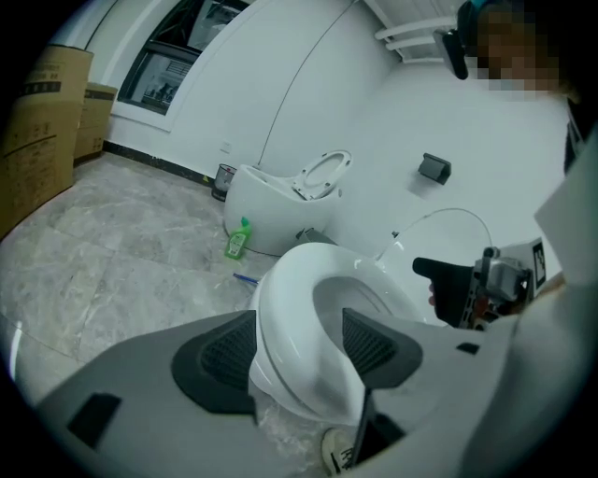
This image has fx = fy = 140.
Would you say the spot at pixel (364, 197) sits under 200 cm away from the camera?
yes

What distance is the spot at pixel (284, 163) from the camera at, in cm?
~134.8 cm

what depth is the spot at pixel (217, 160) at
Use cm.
~108.0 cm

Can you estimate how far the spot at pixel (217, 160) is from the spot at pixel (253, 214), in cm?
~89.4 cm

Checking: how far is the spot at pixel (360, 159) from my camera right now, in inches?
~43.2 in

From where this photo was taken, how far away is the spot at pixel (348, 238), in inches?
~40.0 in

